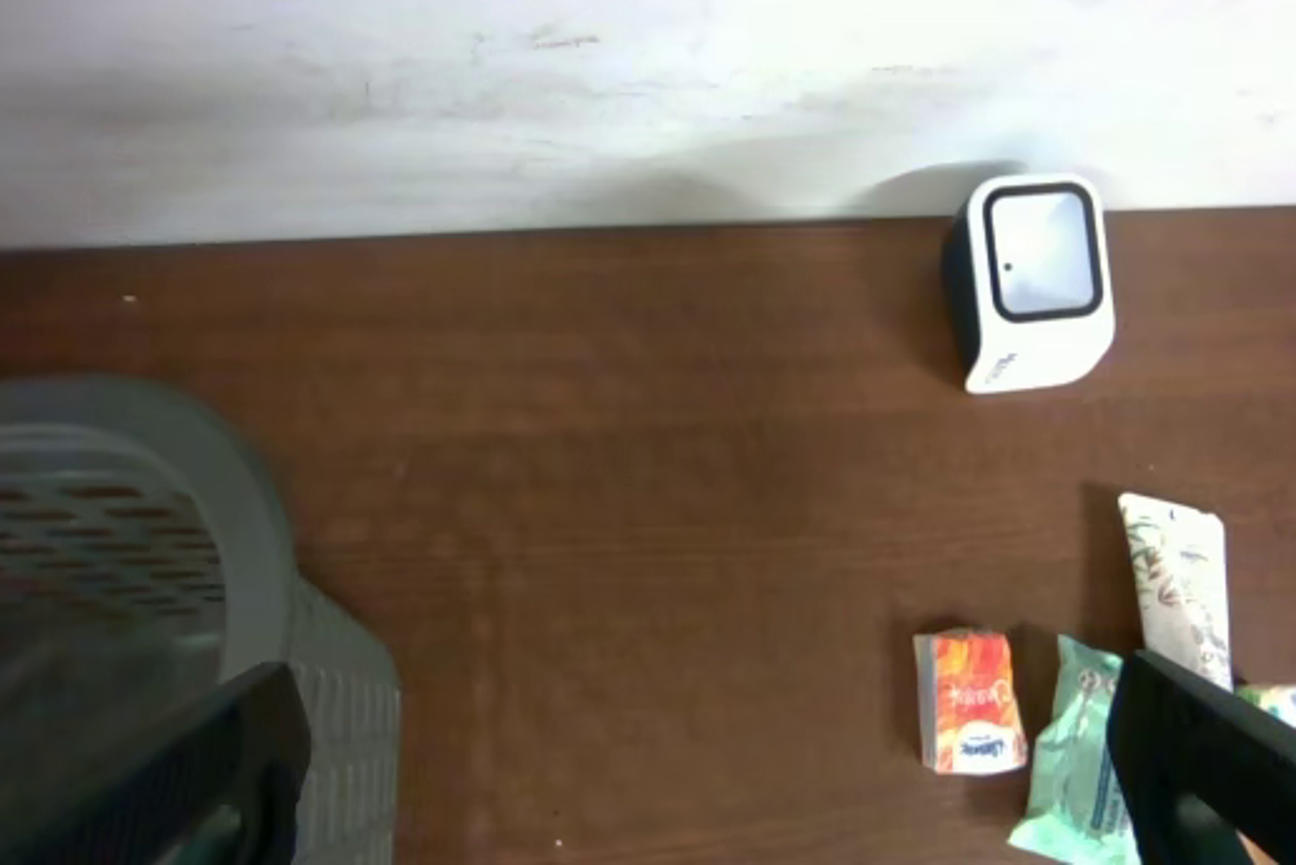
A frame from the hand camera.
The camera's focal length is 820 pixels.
**Measure longest side of the packet at pixel (971, 728). In cm, please. Number only.**
7.8

**Could you tell me whether the packet at pixel (971, 728) would fit into a gap 2 cm wide? (Y/N)**
N

**From where this photo was taken, how far away is the grey basket at pixel (96, 512) (cm)? Number only.**
28.2

**Depth of the packet at pixel (971, 728) from the viewer (cm)? Number only.**
45.9

